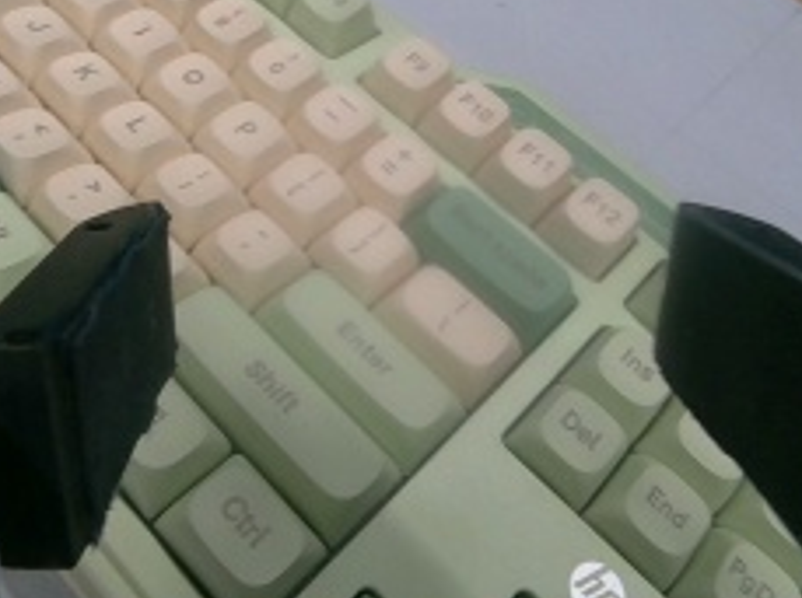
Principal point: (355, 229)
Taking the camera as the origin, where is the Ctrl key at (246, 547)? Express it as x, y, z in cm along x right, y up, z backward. (-1.7, -4.9, -11.7)
